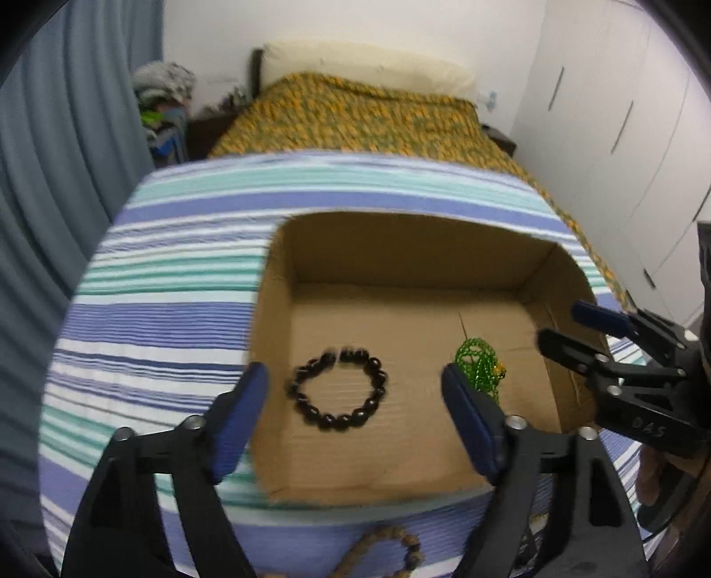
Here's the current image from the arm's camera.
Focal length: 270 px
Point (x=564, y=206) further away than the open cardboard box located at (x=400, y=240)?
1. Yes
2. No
1
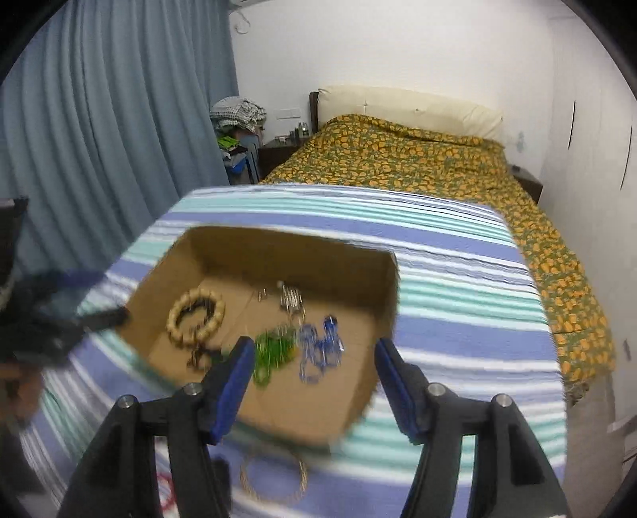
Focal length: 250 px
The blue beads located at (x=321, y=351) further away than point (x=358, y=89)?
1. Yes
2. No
2
